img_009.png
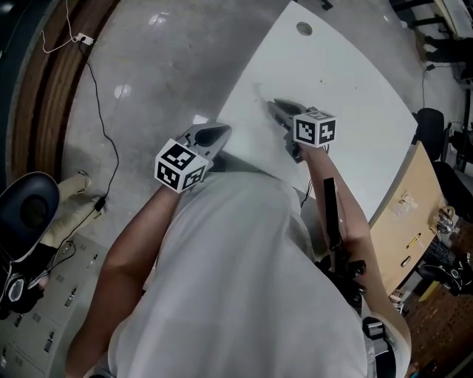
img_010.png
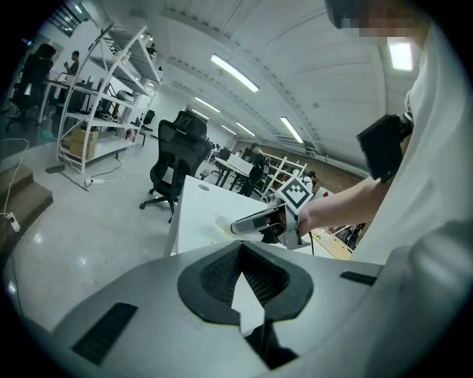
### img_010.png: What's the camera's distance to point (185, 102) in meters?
It's about 4.44m away.

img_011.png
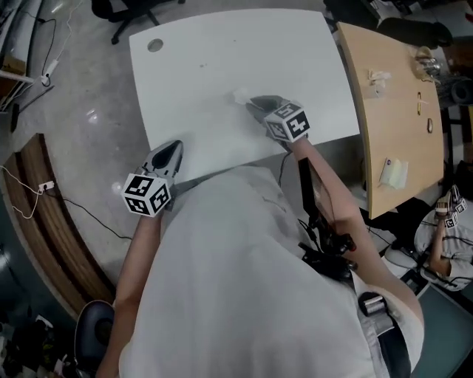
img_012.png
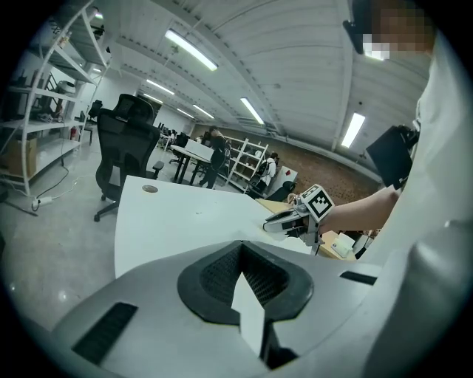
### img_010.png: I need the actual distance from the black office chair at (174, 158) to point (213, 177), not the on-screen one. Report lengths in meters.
I get 2.85m.

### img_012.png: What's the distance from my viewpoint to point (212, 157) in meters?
Depth: 2.35m.

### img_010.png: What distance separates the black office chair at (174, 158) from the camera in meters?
Roughly 0.90m.

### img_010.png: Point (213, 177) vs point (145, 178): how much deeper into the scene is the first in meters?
2.16m.

